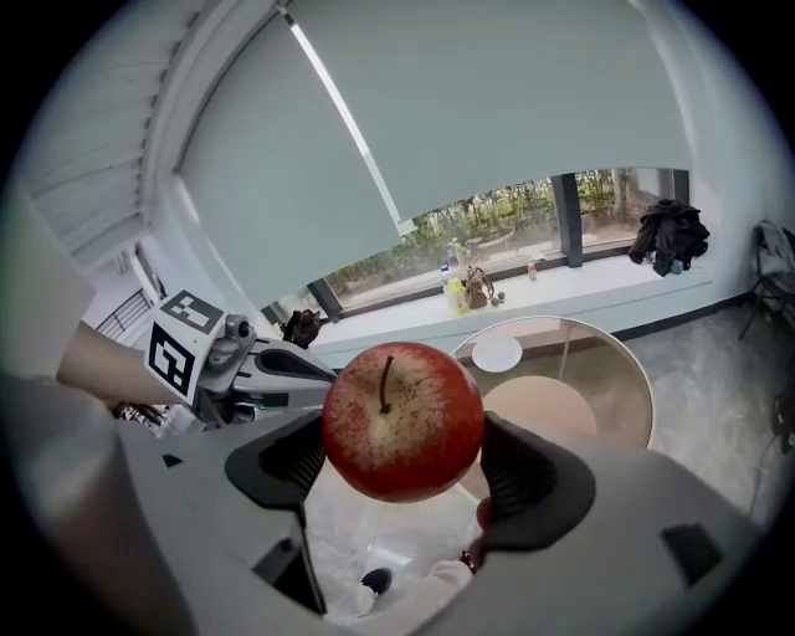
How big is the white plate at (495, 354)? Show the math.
Physical size ≈ 16.5 cm
Edges: (472, 354), (521, 354)
Size in the image = 521 - 472 = 49 px
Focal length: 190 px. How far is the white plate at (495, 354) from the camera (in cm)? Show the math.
Distance from the camera = focal length * physical size / size in the image = 190 * 16.5 / 49 = 64.0 cm
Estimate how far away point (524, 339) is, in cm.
61.0
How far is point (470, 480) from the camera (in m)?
0.361
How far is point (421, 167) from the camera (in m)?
0.763
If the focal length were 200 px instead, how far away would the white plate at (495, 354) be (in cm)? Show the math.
Distance from the camera = focal length * physical size / size in the image = 200 * 16.5 / 49 = 67.3 cm
